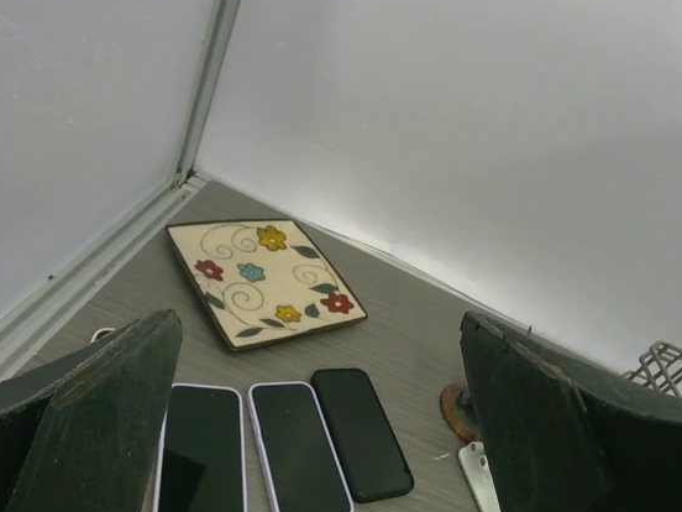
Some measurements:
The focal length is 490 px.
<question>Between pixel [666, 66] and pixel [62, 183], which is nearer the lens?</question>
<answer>pixel [62, 183]</answer>
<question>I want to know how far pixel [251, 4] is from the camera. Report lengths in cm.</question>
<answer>roughly 67.6 centimetres</answer>
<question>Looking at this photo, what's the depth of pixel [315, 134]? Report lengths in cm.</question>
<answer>roughly 76.3 centimetres</answer>
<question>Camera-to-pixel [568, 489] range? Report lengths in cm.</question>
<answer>roughly 8.5 centimetres</answer>
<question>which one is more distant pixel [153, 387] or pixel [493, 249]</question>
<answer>pixel [493, 249]</answer>
